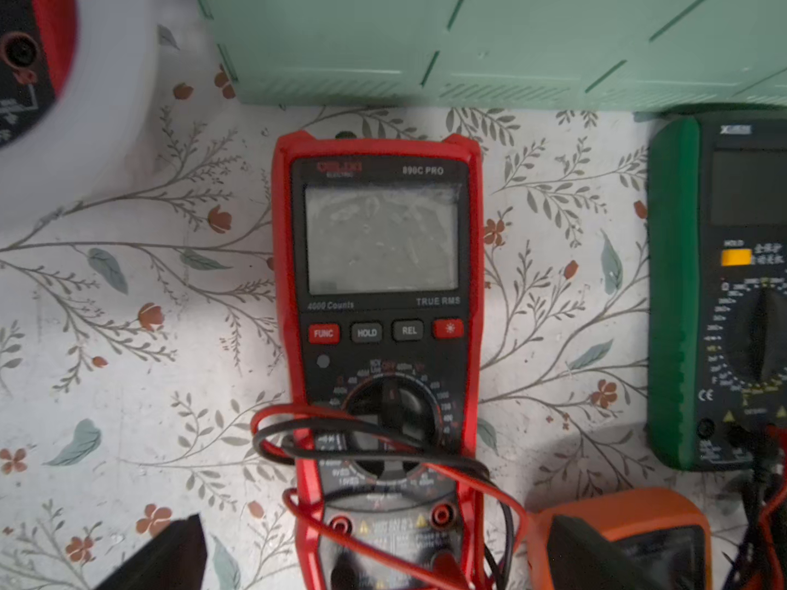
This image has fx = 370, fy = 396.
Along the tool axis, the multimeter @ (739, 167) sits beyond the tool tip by 12.7 centimetres.
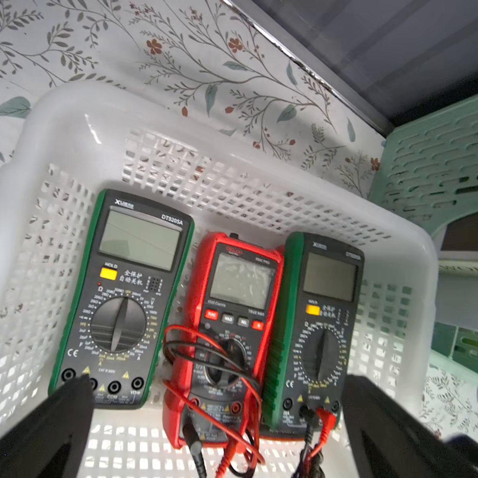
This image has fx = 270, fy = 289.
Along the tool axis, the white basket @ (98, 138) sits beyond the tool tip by 13.5 centimetres.
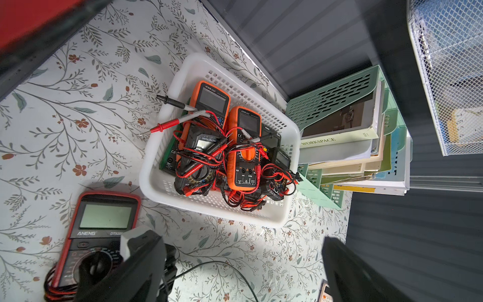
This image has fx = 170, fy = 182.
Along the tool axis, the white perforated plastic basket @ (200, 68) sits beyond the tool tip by 30.7 centimetres.
